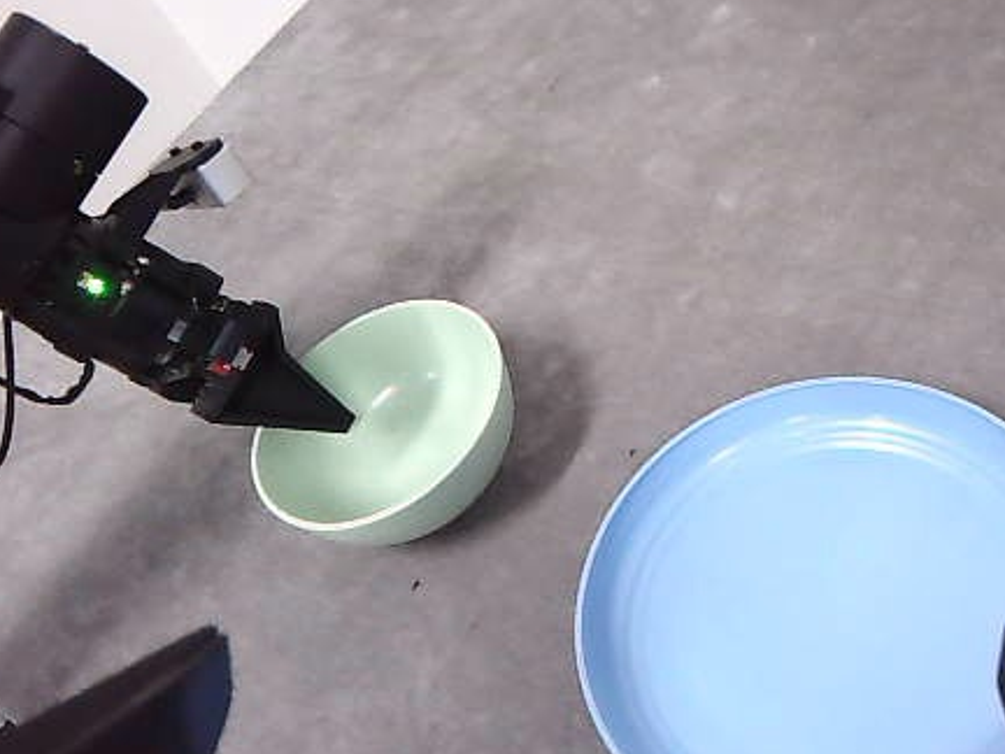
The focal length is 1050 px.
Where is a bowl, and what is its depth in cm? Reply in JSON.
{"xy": [398, 422], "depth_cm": 56.7}
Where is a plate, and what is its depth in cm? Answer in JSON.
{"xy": [840, 606], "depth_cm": 41.6}
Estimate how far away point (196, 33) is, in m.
1.381
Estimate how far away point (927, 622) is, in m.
0.401
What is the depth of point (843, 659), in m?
0.403
